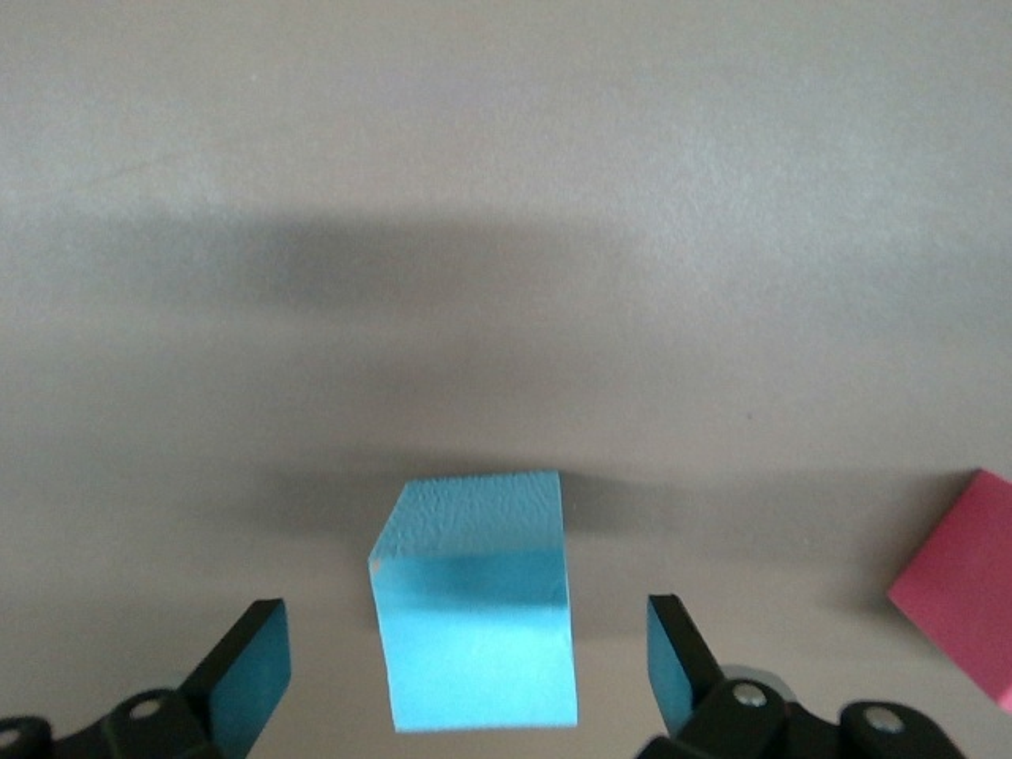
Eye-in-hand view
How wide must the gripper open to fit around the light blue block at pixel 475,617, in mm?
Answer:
Measured across, the light blue block at pixel 475,617 comes to 55 mm.
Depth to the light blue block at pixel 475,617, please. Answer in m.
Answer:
Looking through the camera, the light blue block at pixel 475,617 is about 0.174 m away.
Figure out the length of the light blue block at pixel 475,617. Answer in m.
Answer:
The maximum extent of the light blue block at pixel 475,617 is roughly 0.082 m.
